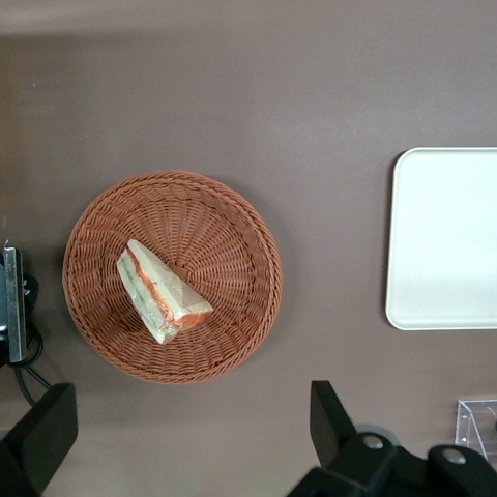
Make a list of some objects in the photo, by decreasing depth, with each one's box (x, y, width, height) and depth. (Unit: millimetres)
- brown wicker basket: [63, 171, 220, 212]; 562 mm
- wrapped sandwich: [117, 240, 96, 104]; 481 mm

